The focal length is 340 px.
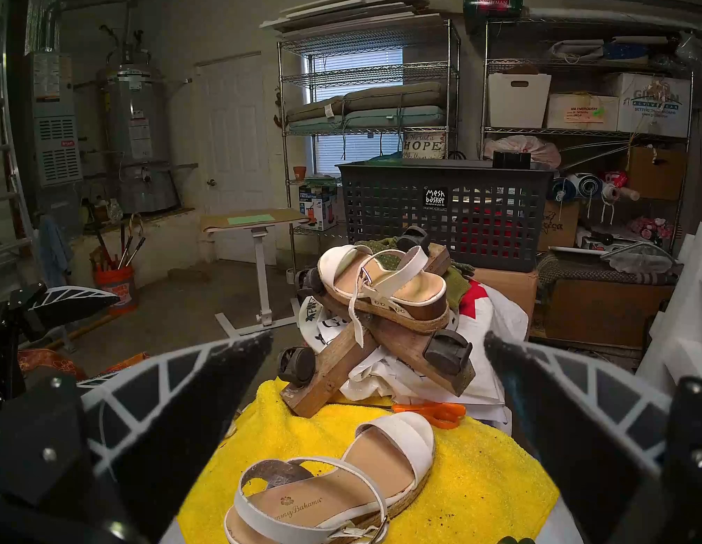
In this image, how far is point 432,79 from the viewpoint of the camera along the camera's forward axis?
1946 mm

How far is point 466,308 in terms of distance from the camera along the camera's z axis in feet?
1.946

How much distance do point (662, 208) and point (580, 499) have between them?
7.769 ft

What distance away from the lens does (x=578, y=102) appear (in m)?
1.591

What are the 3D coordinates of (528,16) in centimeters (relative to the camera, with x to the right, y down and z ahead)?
(95.0, -137.8, 152.5)

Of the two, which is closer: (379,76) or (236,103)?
(379,76)

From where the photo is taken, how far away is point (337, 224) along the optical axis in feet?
8.667

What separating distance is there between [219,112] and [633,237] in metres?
3.397

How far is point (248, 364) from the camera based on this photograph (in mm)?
99

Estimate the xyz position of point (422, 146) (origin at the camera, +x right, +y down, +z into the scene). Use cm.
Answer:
(46.0, -82.3, 212.3)

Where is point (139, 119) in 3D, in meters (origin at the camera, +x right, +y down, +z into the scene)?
(-1.986, -1.388, 2.911)

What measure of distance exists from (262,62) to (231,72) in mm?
360

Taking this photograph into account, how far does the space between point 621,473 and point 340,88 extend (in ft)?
9.167

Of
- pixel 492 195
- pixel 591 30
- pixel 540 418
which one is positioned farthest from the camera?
pixel 591 30

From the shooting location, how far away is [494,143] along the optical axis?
1.871m

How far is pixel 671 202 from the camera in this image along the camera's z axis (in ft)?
5.213

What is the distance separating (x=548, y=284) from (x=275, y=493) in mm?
1662

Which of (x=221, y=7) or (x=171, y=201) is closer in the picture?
(x=221, y=7)

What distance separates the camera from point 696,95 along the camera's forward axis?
140.5cm

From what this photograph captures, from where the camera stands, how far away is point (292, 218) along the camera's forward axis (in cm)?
224.0

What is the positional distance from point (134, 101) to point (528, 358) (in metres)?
3.782

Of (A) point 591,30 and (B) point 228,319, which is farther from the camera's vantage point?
(B) point 228,319

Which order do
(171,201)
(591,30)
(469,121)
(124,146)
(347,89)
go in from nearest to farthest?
1. (591,30)
2. (469,121)
3. (347,89)
4. (124,146)
5. (171,201)
